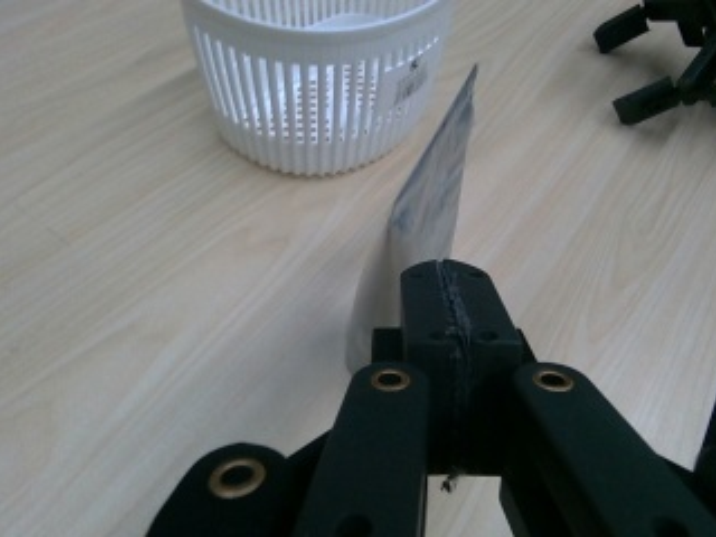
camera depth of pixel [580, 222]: 30 centimeters.
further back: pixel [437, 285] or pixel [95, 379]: Pixel [95, 379].
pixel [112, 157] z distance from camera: 30 centimeters.
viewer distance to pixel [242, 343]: 24 centimeters.
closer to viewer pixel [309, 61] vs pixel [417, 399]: Pixel [417, 399].
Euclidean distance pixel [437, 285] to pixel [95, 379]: 18 centimeters.
